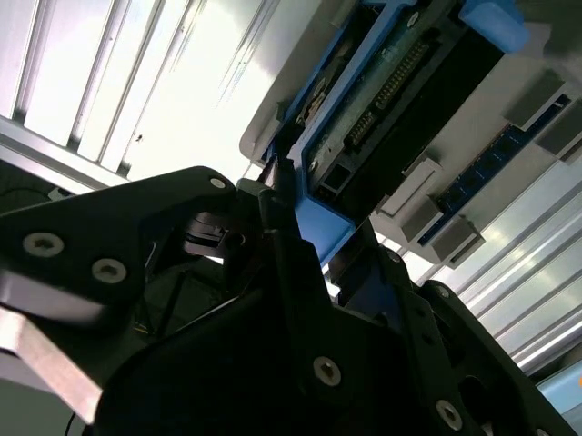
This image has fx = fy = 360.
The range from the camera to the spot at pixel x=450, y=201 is 10.6 inches.
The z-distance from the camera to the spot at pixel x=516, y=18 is 3.3 inches.
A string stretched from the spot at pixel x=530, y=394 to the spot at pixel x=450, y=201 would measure 7.9 inches.
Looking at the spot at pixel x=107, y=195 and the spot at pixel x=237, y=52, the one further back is the spot at pixel x=237, y=52.
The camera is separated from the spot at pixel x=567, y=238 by 12.3 inches.
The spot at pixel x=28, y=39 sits 9.1 inches from the camera.
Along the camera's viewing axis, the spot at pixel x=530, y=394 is 3.4 inches out.
